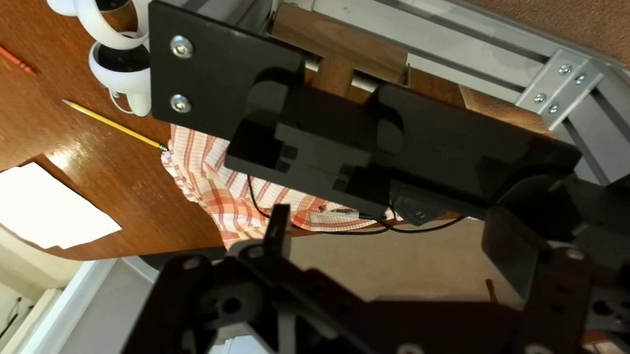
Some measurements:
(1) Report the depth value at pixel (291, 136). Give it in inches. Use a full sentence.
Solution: The distance between the lens and pixel (291, 136) is 7.4 in.
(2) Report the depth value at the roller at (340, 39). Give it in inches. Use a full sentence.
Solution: The distance between the lens and the roller at (340, 39) is 11.7 in.
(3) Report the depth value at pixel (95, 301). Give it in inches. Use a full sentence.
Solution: The distance between the lens and pixel (95, 301) is 84.0 in.
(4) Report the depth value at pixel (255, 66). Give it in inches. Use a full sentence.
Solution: The distance between the lens and pixel (255, 66) is 8.4 in.
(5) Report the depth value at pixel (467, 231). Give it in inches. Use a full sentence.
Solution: The distance between the lens and pixel (467, 231) is 68.7 in.
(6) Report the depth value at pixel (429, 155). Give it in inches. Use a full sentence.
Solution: The distance between the lens and pixel (429, 155) is 9.5 in.
